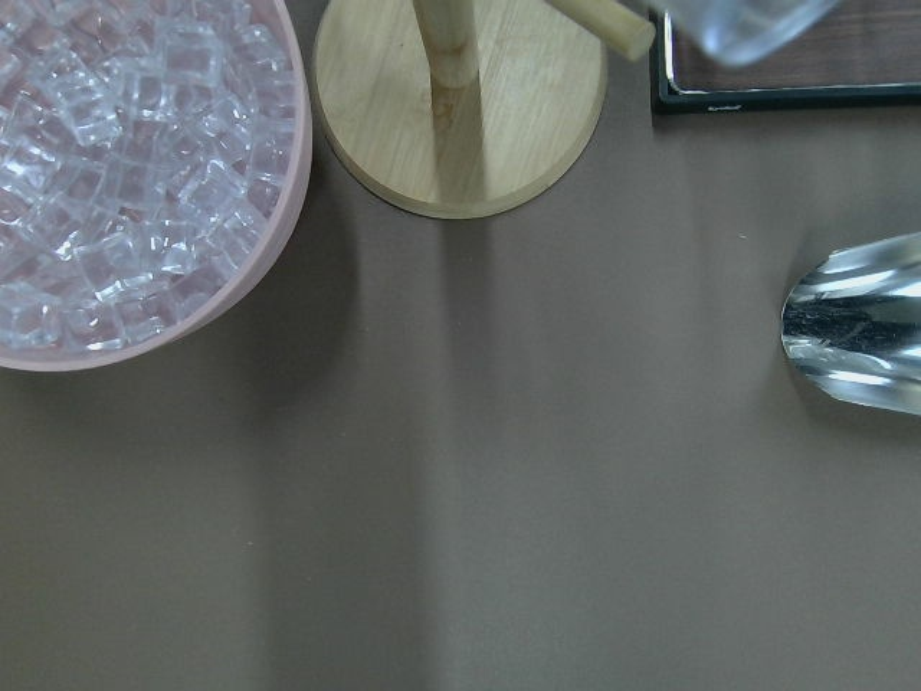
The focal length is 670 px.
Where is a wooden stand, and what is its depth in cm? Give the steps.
Pixel: (458, 133)
Opposite edges: (318, 109), (599, 109)
Apparent span = 599 - 318 = 281 px
Actual span ≈ 14.4 cm
Depth = focal length * actual span / apparent span = 670 * 14.4 / 281 = 34.3 cm
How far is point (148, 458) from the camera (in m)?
0.35
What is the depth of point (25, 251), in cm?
30.3
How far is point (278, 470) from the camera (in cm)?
35.2
